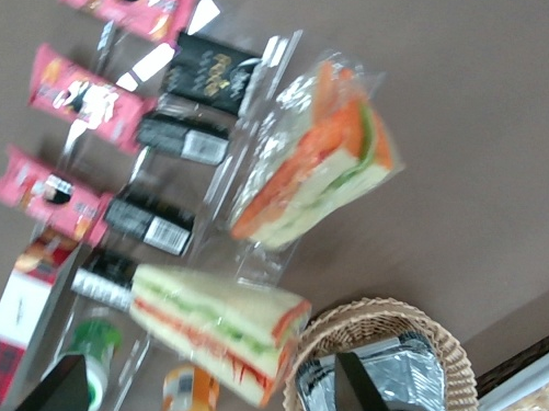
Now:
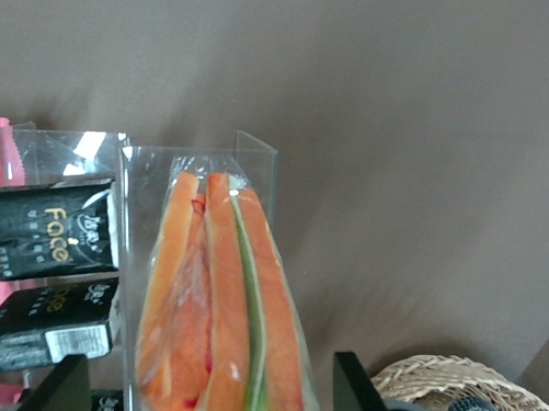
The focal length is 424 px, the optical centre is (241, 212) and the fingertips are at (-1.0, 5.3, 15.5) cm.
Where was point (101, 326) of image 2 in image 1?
[223, 143]
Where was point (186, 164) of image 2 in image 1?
[331, 55]
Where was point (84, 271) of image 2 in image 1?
[219, 107]
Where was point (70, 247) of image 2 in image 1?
[218, 88]
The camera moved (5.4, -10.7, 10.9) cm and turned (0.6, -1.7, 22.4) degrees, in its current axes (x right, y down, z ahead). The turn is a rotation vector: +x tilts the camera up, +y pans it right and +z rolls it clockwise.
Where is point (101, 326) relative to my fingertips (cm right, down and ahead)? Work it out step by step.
Match in image 1: (223, 143)
Lens distortion: small
Without the rotation = (223, 143) rotated by (-0.6, 1.7, -22.4) degrees = (211, 157)
Shift in y = 157 - 326 = -169 px
Pixels from centre = 157 - 212 = -55 px
Depth = (focal length * move down - pixels from centre * move ahead) / shift = (424 * (-10.7) - (-55) * 10.9) / (-169) = (-4536.8 - (-599.5)) / (-169) = -3937.3 / (-169) = 23.3 cm
Right of the camera = (x - centre x) * depth / focal length = (101 - 241) * 23.3 / 424 = -7.7 cm
Down from the camera = (y - centre y) * depth / focal length = (326 - 212) * 23.3 / 424 = 6.3 cm
From the fingertips = (right, down, depth) - fingertips = (-7.7, 6.3, 23.3) - (-1.0, 5.3, 15.5) = (-6.7, 1.0, 7.8) cm
If I closed now, would that point be between the fingertips? no
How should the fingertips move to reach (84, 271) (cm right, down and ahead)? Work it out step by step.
Match in image 1: (219, 107)
Lens distortion: small
Without the rotation = (219, 107) rotated by (-0.6, 1.7, -22.4) degrees = (194, 126)
Shift in y = 126 - 271 = -145 px
Pixels from centre = 126 - 212 = -86 px
Depth = (focal length * move down - pixels from centre * move ahead) / shift = (424 * (-10.7) - (-86) * 10.9) / (-145) = (-4536.8 - (-937.4)) / (-145) = -3599.4 / (-145) = 24.8 cm
Right of the camera = (x - centre x) * depth / focal length = (84 - 241) * 24.8 / 424 = -9.2 cm
Down from the camera = (y - centre y) * depth / focal length = (271 - 212) * 24.8 / 424 = 3.5 cm
From the fingertips = (right, down, depth) - fingertips = (-9.2, 3.5, 24.8) - (-1.0, 5.3, 15.5) = (-8.2, -1.8, 9.3) cm
If I closed now, would that point be between the fingertips? no
